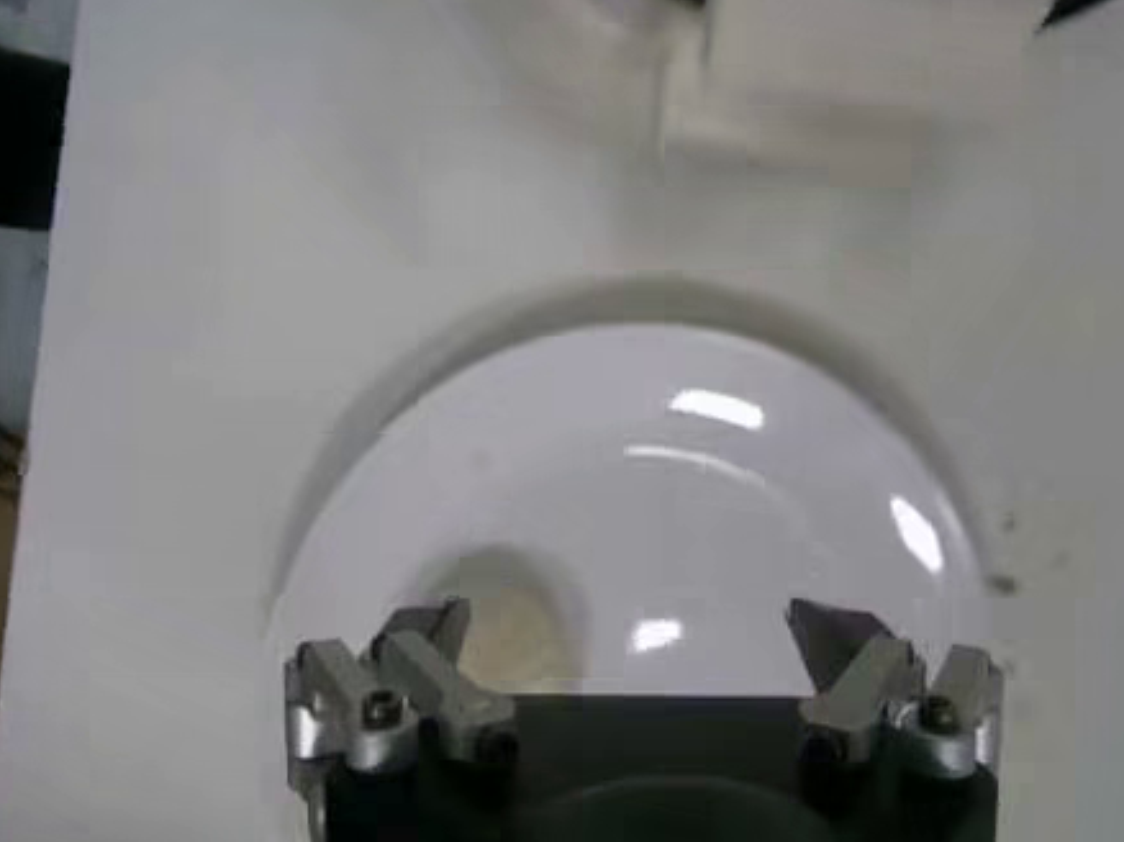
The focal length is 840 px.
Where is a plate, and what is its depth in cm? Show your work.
Position in the image: (635, 481)
Endpoints: (324, 509), (953, 509)
Apparent size = 953 - 324 = 629 px
Actual size ≈ 27.2 cm
Distance from the camera = focal length × actual size / apparent size = 840 × 27.2 / 629 = 36.3 cm
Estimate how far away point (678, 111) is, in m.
0.31
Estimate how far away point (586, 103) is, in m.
0.37
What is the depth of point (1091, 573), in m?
0.39
